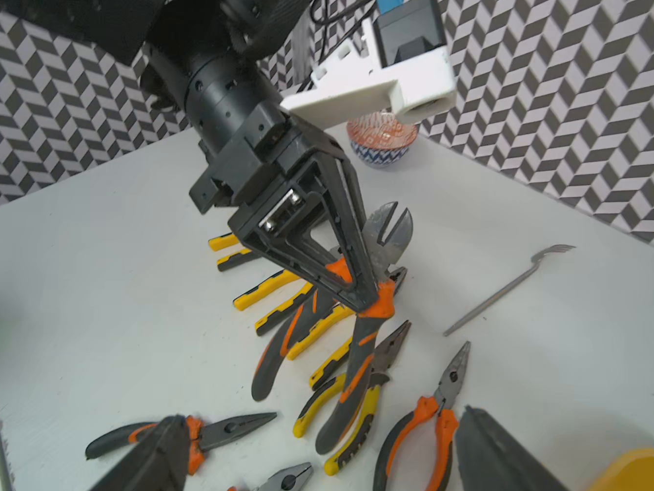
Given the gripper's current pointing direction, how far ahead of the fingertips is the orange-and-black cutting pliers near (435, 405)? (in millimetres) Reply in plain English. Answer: Something like 143 millimetres.
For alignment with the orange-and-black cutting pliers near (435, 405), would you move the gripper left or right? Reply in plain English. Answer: Pretty sure it's right.
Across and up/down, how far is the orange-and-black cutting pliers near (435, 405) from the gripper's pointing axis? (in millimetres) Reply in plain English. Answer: Shift 119 millimetres to the right and 174 millimetres down.
